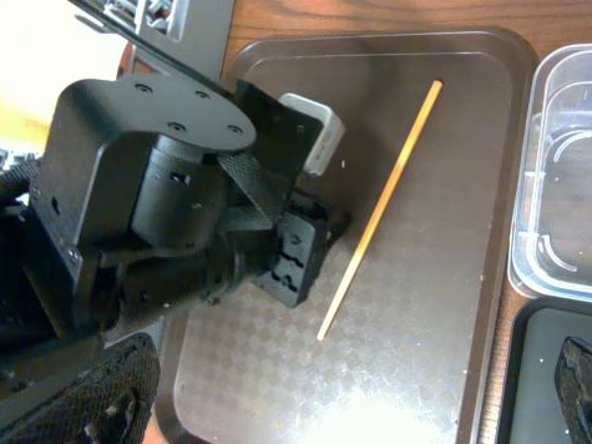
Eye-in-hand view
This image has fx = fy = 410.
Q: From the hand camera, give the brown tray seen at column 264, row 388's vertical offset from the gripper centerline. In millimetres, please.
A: down 211 millimetres
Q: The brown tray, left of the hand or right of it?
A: left
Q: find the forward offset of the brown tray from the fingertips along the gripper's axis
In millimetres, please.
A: 192 millimetres
